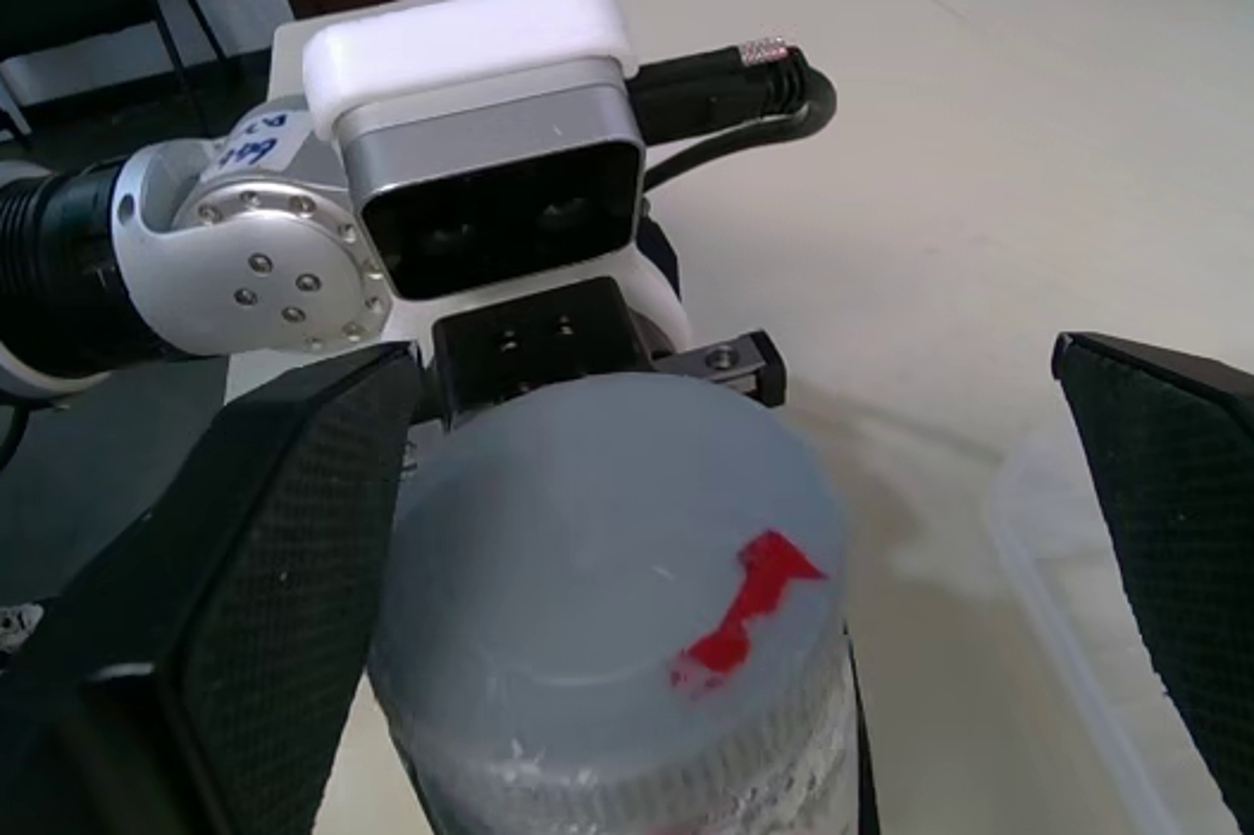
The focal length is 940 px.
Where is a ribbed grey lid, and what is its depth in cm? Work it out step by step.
Pixel: (575, 530)
Endpoints: (382, 604), (840, 604)
Apparent size = 840 - 382 = 458 px
Real size: about 4.3 cm
Depth = focal length * real size / apparent size = 940 * 4.3 / 458 = 8.8 cm
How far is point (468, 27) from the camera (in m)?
0.126
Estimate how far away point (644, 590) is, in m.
0.083
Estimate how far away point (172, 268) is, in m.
0.226
